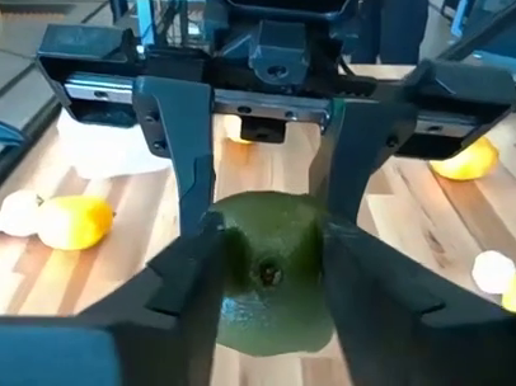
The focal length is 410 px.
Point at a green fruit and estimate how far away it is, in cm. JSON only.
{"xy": [275, 318], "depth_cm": 10.2}
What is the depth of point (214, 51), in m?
0.163
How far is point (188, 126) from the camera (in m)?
0.148
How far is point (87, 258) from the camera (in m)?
0.375
